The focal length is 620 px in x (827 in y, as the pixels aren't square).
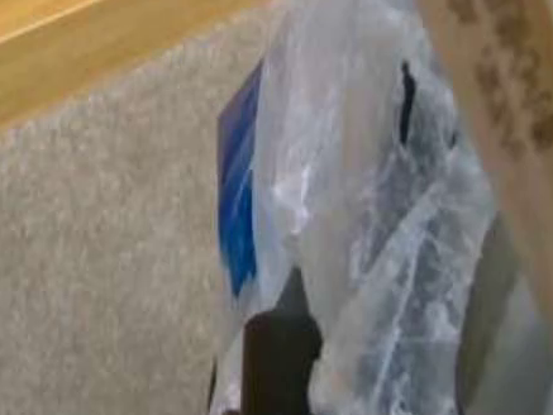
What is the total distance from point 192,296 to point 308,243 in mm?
417

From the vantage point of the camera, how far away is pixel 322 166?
0.392ft

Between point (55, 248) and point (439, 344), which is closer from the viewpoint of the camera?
point (439, 344)

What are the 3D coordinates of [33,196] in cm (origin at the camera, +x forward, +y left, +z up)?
(50.3, 19.8, 0.6)

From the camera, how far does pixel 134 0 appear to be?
0.528m

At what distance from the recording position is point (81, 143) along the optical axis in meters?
0.541

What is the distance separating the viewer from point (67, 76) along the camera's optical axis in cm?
52.6

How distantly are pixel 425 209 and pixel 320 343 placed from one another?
25 millimetres

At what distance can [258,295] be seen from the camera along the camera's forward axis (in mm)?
130

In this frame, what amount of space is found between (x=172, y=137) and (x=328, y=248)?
0.484 meters

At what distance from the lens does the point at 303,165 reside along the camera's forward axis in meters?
0.123

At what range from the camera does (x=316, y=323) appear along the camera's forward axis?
11.2cm

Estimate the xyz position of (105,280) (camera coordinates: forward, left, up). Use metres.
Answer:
(0.499, 0.139, -0.045)

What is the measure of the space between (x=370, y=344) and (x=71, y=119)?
0.493m

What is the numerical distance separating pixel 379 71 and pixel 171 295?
0.425m

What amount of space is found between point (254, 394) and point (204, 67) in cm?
54.4

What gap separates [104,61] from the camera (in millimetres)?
553

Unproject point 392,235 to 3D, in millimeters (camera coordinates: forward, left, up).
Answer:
(104, -19, -4)

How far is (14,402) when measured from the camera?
43.1 cm
